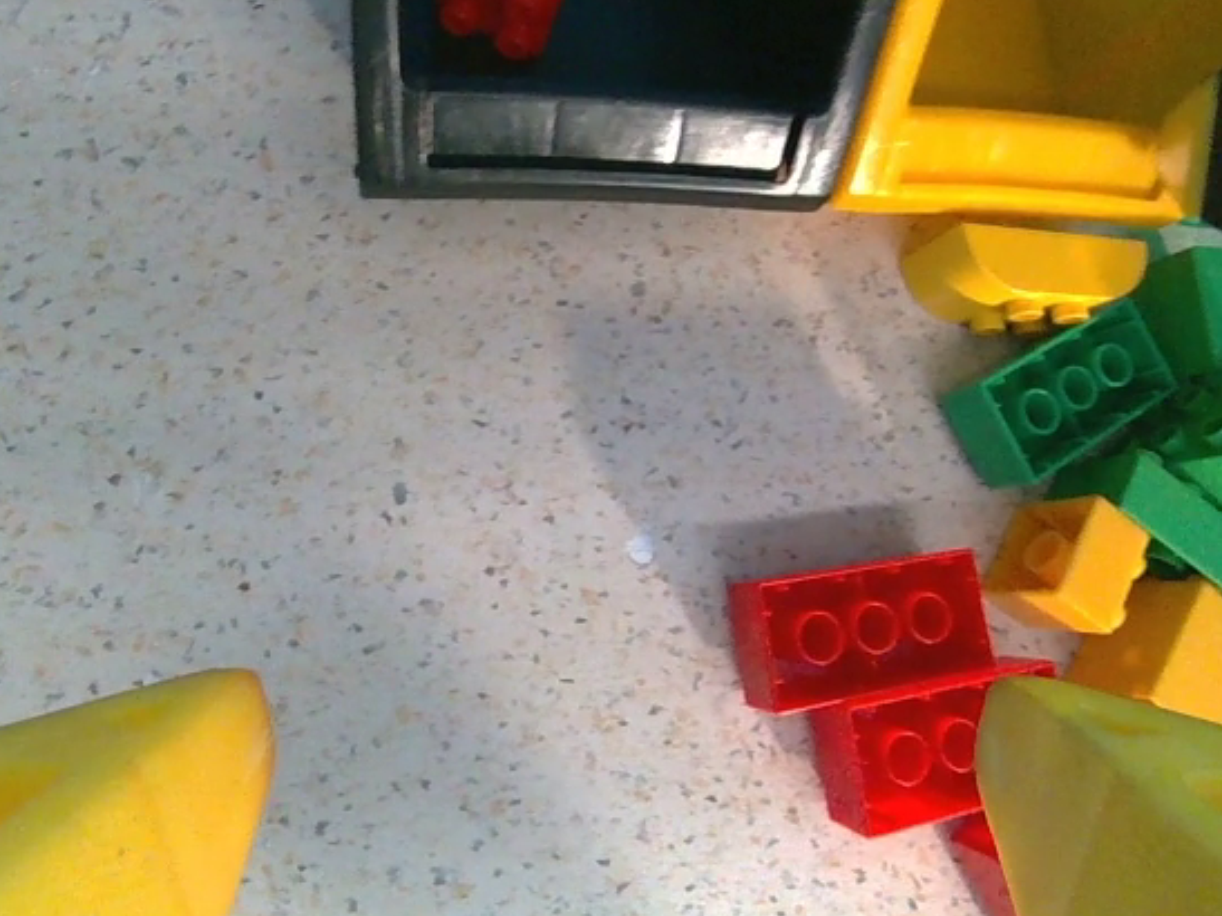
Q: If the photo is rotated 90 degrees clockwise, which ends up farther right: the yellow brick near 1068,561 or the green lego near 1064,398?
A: the green lego
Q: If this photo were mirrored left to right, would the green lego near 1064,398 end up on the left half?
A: yes
